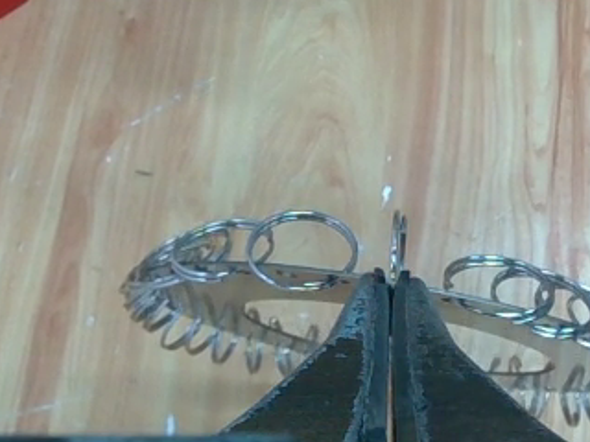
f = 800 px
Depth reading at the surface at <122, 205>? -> 34.5 cm
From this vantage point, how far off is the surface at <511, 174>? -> 32.5 cm
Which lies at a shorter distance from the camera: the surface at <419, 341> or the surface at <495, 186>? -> the surface at <419, 341>
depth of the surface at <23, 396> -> 32.9 cm
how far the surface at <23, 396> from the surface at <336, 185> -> 14.9 cm
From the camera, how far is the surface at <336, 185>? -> 33.4 cm
